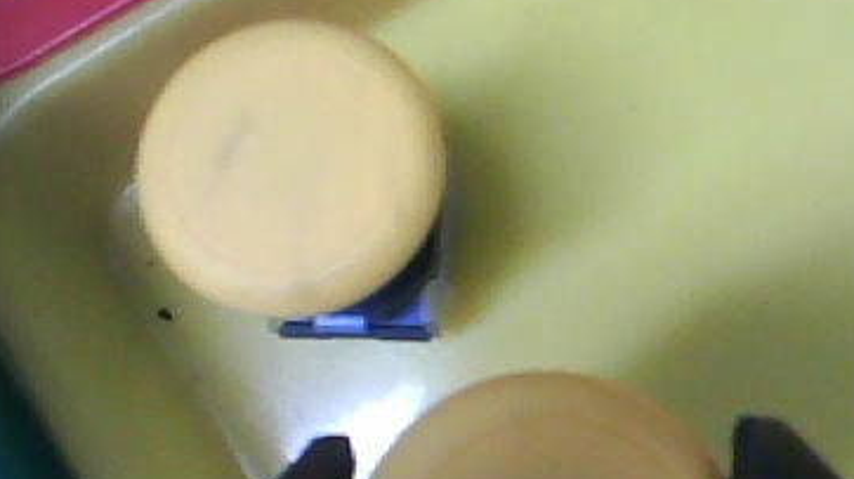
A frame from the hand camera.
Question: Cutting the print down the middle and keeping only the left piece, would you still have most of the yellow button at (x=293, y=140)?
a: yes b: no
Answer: a

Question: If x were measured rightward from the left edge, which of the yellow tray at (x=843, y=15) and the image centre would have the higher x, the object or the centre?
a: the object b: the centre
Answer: a

